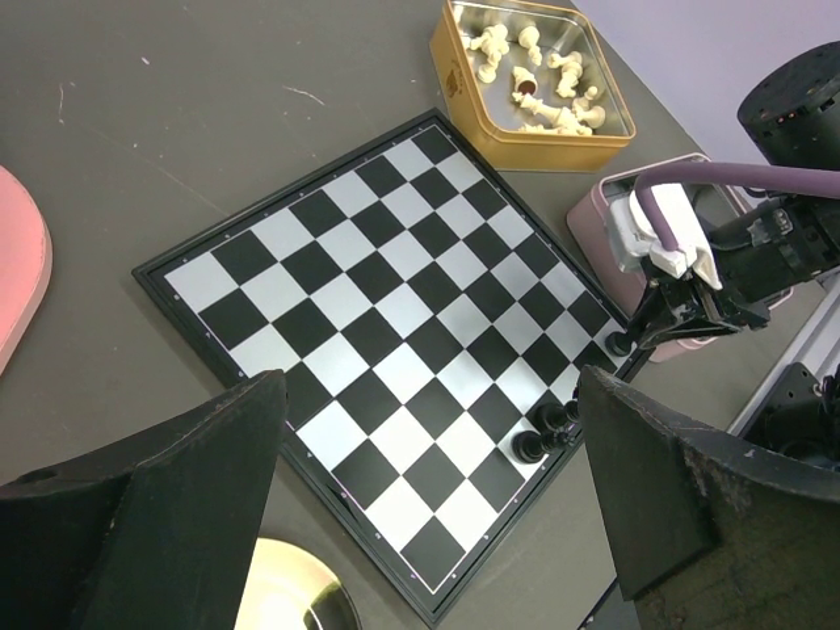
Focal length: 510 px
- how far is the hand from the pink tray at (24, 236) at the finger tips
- Around 325 millimeters to the pink tray at (24, 236).
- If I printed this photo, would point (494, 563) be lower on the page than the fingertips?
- Yes.
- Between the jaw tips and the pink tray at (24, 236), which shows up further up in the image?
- In the image, the pink tray at (24, 236) appears further up.
